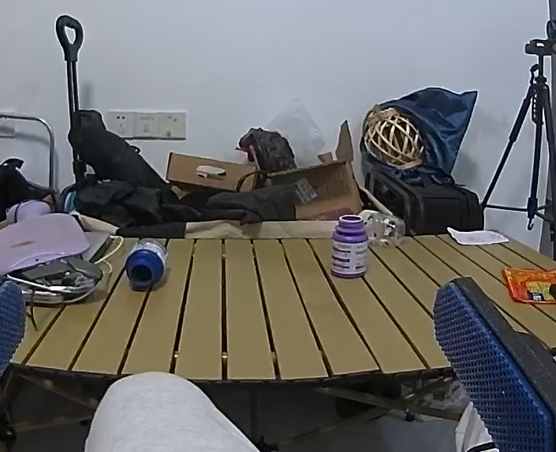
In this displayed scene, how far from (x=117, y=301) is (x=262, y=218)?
0.44 meters

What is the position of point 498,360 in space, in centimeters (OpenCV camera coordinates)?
(4.4, 2.8, 8.8)

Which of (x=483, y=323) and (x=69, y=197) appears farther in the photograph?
(x=69, y=197)

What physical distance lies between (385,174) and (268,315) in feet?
2.60

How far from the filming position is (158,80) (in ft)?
4.75

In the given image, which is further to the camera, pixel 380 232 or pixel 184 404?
pixel 380 232

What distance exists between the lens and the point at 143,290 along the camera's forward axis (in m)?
0.74

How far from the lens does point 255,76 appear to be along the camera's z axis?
147.8cm

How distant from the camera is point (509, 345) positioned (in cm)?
8.9

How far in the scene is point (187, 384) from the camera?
442mm

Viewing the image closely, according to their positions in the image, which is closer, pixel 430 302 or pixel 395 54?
pixel 430 302

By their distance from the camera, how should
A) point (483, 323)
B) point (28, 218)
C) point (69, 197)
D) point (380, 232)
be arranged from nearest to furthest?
point (483, 323) → point (28, 218) → point (380, 232) → point (69, 197)

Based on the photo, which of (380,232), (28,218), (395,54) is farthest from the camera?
(395,54)

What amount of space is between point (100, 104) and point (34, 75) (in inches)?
9.89

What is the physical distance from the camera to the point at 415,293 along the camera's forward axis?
0.76 m

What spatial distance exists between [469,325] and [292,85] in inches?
58.05

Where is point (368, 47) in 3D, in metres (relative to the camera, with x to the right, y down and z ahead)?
(0.308, -0.574, 1.501)

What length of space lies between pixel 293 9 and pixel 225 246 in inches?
34.42

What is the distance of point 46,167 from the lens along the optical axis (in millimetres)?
1444

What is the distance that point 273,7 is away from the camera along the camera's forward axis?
56.45 inches

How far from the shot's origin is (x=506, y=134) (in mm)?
1632

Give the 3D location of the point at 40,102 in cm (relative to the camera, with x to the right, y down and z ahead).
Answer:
(-77.0, -38.1, 140.4)

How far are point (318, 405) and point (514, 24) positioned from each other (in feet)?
5.04
